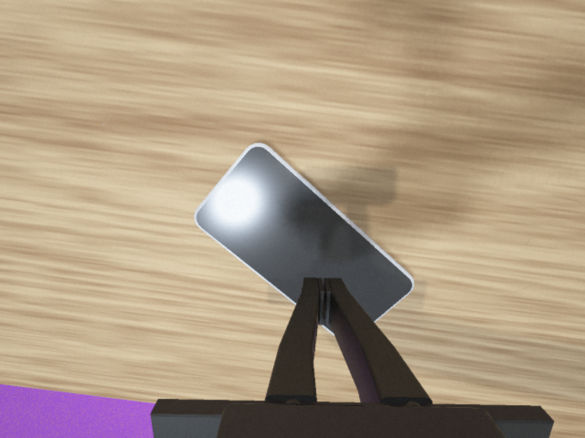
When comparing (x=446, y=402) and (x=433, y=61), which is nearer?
(x=433, y=61)

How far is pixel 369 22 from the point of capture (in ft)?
0.580

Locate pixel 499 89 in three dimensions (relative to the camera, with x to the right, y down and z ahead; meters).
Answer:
(0.130, -0.081, 0.185)

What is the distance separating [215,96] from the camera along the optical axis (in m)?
0.192

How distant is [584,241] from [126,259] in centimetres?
34.0

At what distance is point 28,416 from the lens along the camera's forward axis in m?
1.427

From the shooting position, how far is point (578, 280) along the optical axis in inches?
8.73

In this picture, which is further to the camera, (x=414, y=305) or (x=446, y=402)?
(x=446, y=402)

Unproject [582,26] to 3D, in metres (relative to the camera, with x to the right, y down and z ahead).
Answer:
(0.170, -0.114, 0.173)

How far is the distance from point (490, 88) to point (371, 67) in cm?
7.6

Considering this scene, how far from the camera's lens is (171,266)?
231 millimetres

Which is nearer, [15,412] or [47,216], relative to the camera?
[47,216]

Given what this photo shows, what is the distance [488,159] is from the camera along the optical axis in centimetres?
19.8

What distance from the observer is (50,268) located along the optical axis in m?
0.235

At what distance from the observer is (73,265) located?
0.766 ft

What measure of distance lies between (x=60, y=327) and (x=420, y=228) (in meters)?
0.305

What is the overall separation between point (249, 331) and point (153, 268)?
0.093 m

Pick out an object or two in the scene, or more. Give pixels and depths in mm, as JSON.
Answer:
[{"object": "phone", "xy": [297, 234], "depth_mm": 210}]
